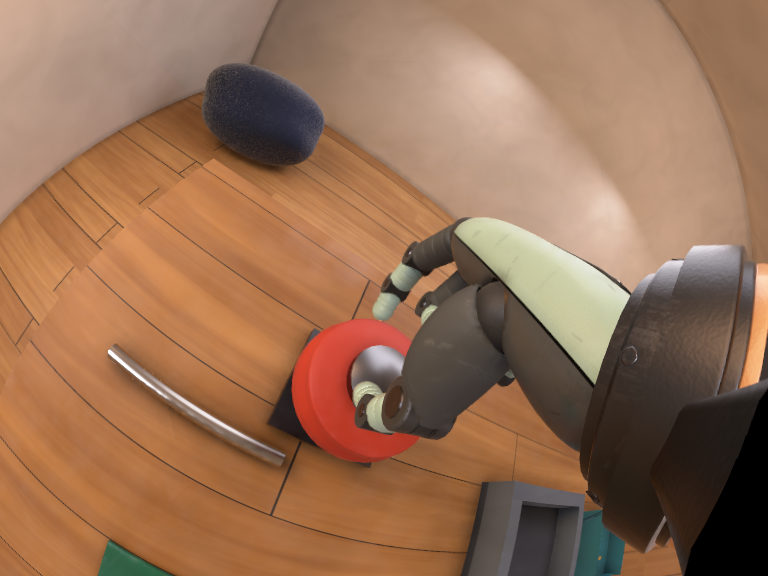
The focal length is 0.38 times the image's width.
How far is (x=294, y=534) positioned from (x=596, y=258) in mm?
2664

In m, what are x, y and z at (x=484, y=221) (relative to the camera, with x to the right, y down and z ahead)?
(0.038, -0.025, 0.104)

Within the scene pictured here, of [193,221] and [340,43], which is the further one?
[340,43]

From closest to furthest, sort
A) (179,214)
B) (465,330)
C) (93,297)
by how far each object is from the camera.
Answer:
(465,330) → (93,297) → (179,214)

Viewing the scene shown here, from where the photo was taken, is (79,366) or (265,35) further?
(265,35)

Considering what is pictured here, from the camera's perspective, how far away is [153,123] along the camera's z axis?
3.477 feet

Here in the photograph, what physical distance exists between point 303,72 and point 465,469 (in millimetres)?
2291

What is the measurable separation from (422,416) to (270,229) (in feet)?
1.02

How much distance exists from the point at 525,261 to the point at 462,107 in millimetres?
1944

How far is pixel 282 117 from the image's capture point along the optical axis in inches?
44.74

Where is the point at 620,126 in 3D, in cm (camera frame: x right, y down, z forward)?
(155.3, -106.0, 124.0)

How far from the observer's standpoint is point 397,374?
0.687ft

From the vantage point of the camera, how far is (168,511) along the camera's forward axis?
13.9 cm

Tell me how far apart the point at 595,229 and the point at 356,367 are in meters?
2.40

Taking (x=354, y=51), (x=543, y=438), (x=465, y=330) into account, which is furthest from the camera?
(x=354, y=51)

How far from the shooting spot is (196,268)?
0.26m

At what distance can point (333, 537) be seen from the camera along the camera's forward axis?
0.661 feet

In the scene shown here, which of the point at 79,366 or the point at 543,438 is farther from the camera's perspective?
the point at 543,438

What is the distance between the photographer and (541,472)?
390 mm

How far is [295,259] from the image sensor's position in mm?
334

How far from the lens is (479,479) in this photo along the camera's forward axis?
321 mm

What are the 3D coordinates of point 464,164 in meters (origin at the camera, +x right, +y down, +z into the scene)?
(0.564, -0.866, 1.854)

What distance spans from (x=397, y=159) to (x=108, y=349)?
2.08 meters
